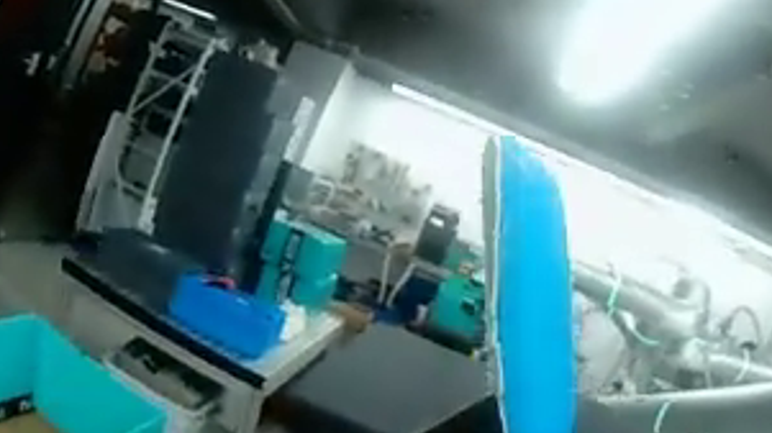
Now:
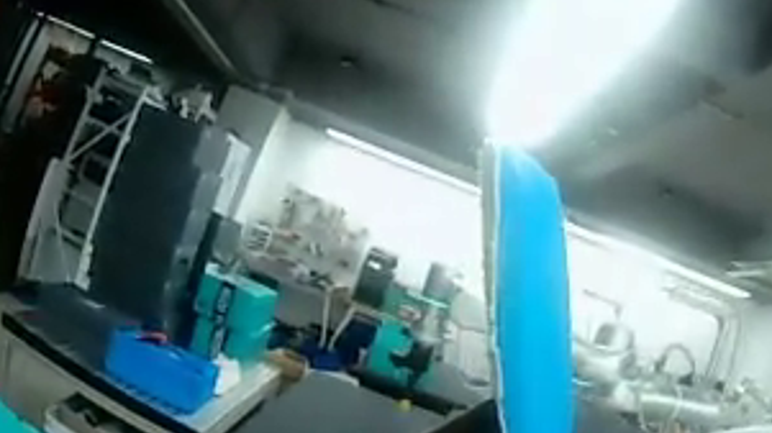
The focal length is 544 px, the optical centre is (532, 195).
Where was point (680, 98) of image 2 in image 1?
[753, 61]
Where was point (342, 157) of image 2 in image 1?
[407, 113]
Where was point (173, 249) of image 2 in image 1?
[242, 195]
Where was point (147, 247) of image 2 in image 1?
[215, 192]
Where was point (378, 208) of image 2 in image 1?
[442, 165]
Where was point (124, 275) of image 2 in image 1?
[191, 220]
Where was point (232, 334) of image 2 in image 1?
[298, 281]
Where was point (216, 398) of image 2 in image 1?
[282, 344]
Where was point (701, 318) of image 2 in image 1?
[769, 281]
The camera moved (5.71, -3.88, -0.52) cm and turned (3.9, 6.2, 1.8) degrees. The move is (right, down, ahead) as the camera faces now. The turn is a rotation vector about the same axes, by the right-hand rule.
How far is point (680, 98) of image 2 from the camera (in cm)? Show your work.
In image 1: (753, 61)
Lens distortion: too large to triangulate
Estimated depth ≈ 278.8 cm
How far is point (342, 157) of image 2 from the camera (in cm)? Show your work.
In image 1: (407, 113)
Lens distortion: too large to triangulate
Estimated depth ≈ 456.7 cm
